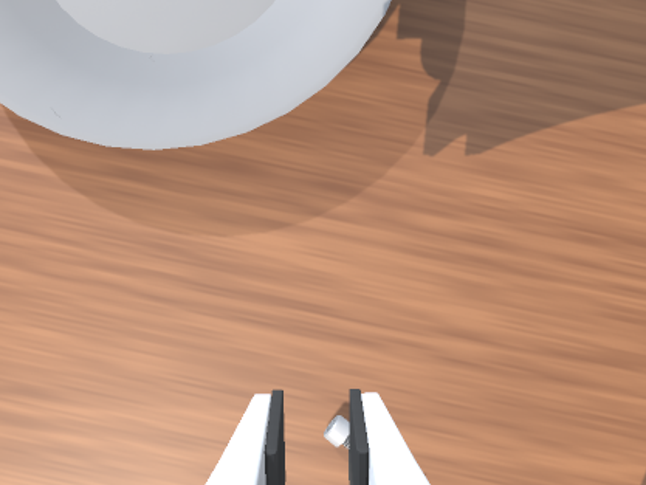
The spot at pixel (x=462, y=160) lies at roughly 21.7 centimetres from the camera.
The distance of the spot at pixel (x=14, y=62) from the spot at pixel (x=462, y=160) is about 15.8 centimetres.
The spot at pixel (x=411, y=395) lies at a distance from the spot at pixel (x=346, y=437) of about 2.8 centimetres.
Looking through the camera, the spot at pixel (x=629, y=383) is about 21.4 centimetres away.
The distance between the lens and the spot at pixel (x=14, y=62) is 20.0 centimetres.
